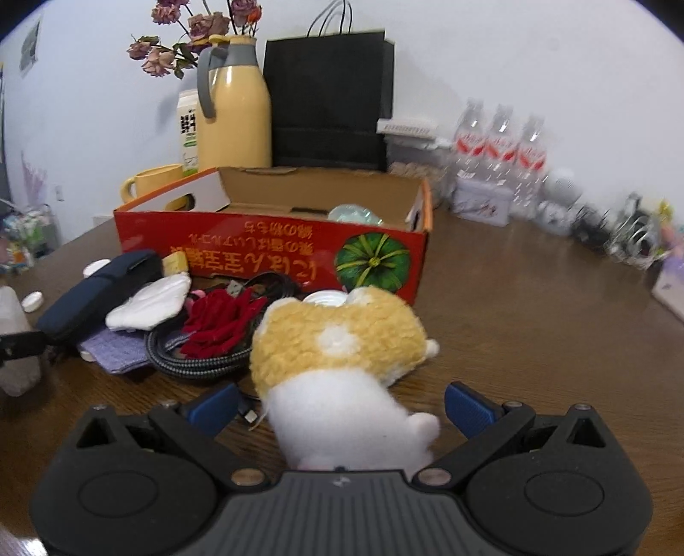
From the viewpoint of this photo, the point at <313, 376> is 13.2 centimeters away.
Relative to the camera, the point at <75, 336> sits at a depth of 17.3 centimeters.
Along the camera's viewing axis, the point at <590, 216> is 47.5 centimeters out.
